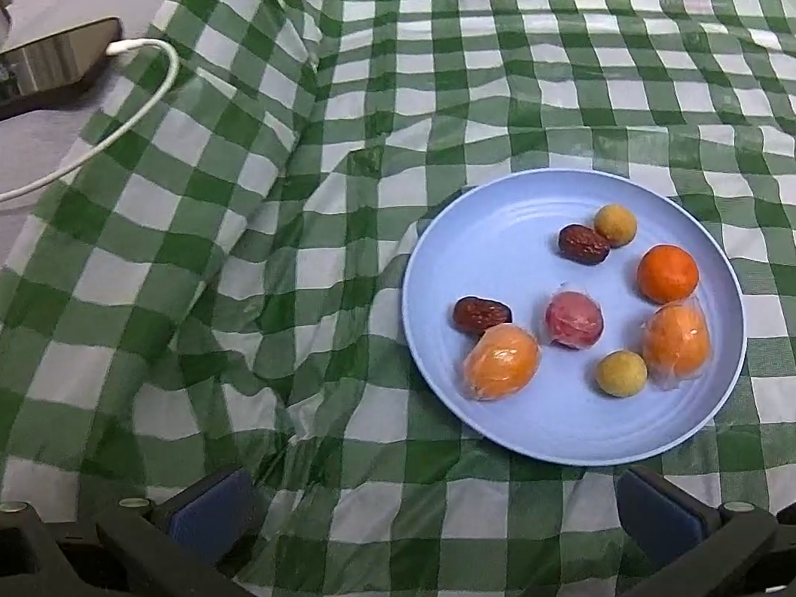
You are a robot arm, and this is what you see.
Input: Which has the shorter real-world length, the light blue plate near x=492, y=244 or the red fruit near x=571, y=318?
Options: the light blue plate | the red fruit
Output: the red fruit
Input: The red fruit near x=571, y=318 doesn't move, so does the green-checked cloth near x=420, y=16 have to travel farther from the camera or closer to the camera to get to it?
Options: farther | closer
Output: closer
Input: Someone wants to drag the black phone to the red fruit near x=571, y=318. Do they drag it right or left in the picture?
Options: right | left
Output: right
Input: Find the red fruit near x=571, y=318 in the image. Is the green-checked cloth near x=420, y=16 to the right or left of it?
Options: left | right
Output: left
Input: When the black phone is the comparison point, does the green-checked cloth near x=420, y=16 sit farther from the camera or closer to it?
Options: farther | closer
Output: farther
